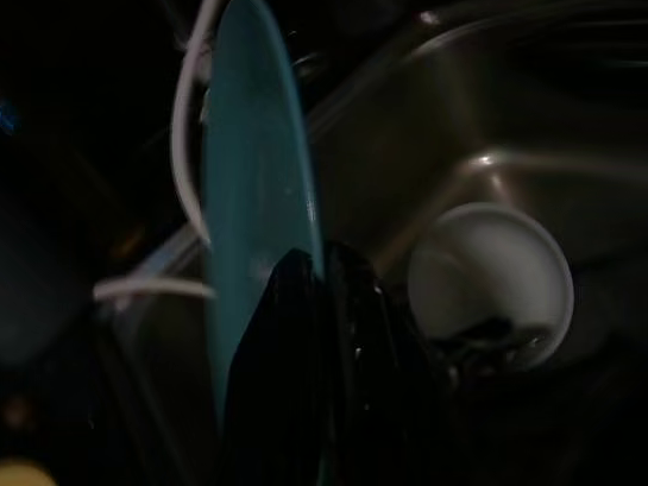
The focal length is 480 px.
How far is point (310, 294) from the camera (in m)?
0.08
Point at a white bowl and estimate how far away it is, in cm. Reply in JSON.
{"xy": [492, 285], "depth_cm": 45.7}
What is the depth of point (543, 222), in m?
0.52
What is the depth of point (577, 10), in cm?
43.7
